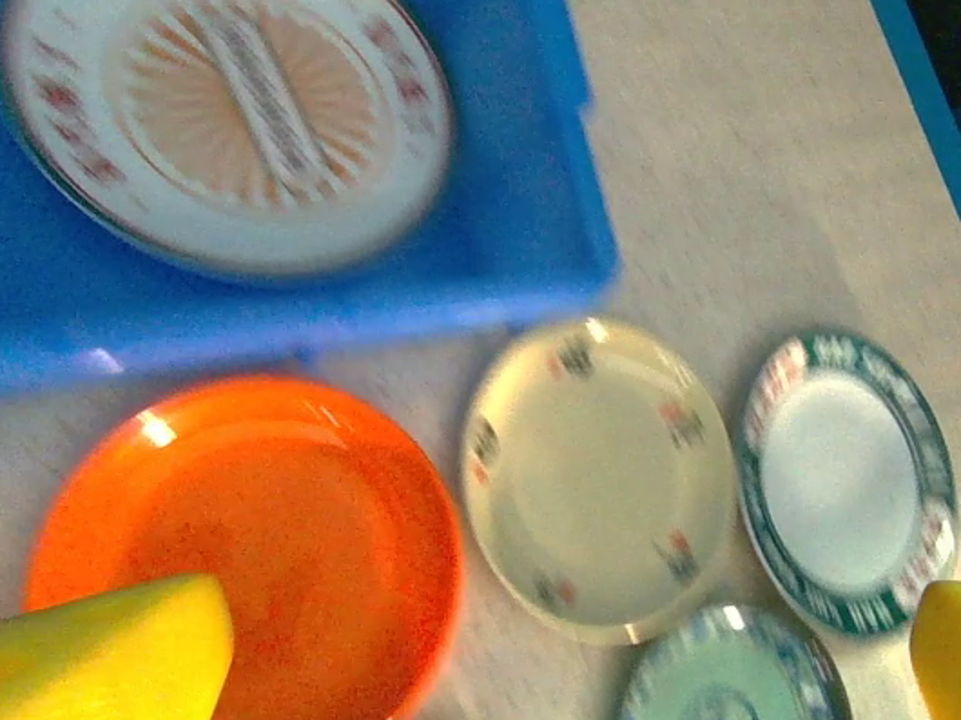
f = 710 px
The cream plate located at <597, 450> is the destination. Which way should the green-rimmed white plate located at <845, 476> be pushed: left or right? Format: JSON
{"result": "left"}
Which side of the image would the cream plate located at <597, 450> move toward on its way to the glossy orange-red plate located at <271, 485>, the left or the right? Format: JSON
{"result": "left"}
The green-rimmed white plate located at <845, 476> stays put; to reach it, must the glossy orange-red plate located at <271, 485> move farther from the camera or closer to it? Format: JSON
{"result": "farther"}
